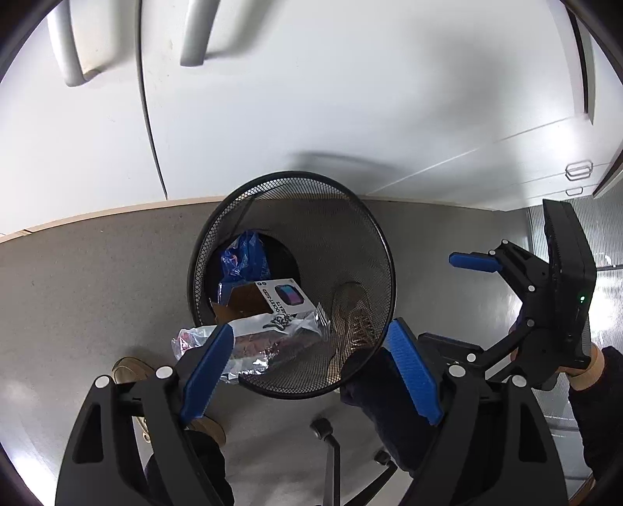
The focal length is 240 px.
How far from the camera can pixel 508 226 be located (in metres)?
1.35

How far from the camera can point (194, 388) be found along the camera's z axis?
0.225ft

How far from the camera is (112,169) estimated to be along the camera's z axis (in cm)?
18.5

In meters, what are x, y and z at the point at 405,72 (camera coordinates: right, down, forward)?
(0.072, -0.143, 0.133)

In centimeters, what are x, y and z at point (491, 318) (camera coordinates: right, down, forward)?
(106.3, 35.5, 109.3)

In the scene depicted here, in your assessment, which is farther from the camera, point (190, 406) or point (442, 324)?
point (442, 324)

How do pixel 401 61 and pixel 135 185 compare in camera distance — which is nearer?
pixel 401 61

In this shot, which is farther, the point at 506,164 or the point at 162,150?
the point at 506,164

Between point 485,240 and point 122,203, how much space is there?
4.973ft

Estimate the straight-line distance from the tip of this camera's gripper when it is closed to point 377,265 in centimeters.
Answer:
23.9

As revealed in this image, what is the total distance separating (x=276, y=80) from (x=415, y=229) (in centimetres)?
73.3

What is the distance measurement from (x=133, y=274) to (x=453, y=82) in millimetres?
559

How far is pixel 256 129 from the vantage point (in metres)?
0.20

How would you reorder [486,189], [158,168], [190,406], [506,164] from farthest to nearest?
[486,189] → [506,164] → [158,168] → [190,406]

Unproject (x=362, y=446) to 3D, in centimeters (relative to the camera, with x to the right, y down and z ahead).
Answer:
(17.7, 64.4, 62.6)

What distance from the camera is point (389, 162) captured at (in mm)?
346

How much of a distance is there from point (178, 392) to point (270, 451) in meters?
0.64

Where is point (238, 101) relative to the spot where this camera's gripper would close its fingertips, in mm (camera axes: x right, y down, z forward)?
(-57, -158, 23)

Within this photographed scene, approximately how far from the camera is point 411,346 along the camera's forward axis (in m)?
0.09

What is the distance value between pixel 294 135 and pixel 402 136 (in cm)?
13.3

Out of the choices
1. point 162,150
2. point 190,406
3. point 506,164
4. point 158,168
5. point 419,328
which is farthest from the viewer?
point 419,328

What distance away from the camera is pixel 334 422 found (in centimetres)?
57.8

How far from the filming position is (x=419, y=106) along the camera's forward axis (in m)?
0.18

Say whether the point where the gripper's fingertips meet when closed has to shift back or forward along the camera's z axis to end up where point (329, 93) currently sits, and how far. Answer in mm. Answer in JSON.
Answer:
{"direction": "forward", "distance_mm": 32}

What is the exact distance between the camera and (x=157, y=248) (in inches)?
15.97

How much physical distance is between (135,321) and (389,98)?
53.3 cm

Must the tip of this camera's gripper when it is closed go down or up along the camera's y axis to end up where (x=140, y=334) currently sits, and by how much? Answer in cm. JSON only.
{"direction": "down", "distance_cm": 11.6}
